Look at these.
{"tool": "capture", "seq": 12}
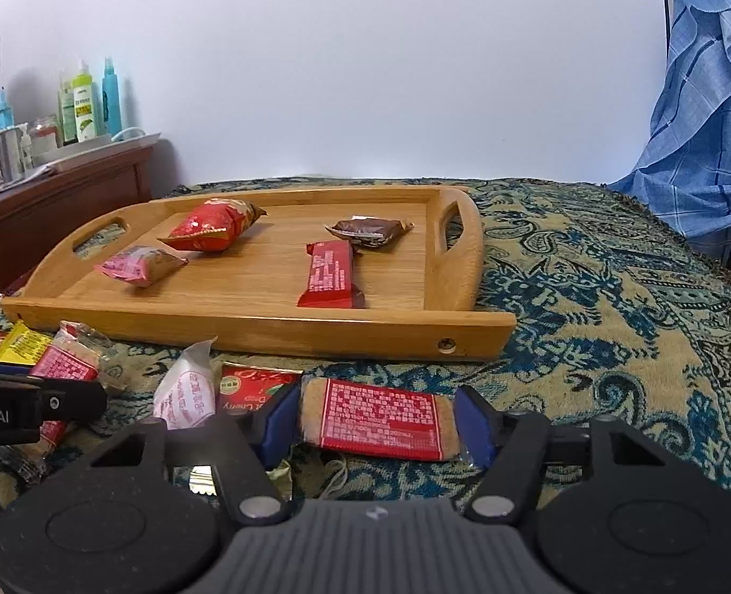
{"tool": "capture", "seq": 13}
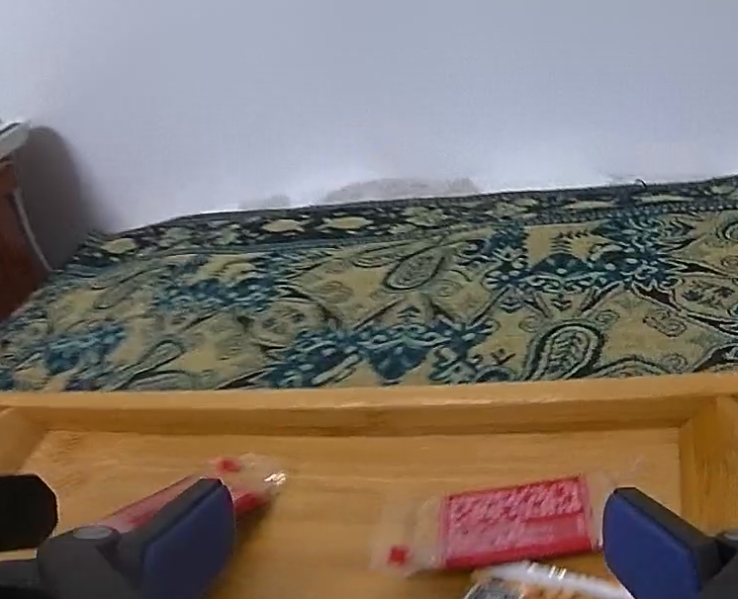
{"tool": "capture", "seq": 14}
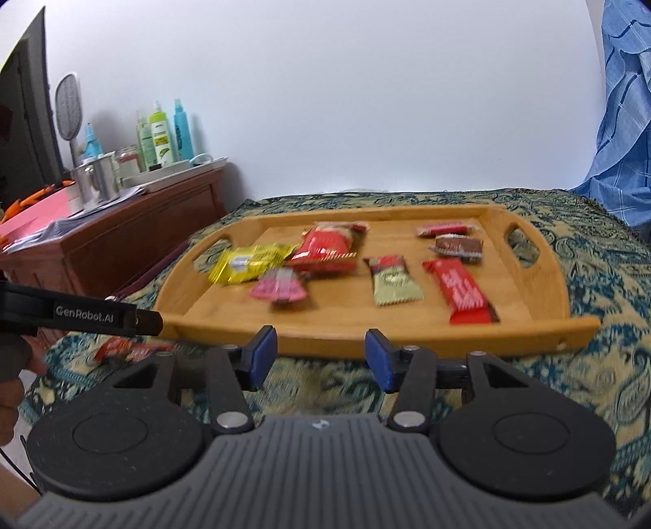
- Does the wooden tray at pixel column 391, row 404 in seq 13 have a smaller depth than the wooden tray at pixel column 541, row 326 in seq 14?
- no
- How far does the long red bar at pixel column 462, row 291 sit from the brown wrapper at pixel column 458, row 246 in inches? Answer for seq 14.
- about 3.0 in
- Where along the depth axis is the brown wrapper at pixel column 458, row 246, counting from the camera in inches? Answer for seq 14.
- about 10.5 in
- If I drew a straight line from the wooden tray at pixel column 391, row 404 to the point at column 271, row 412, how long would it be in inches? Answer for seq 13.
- about 2.0 in
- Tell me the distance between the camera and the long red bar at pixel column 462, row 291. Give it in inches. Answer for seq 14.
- about 8.1 in
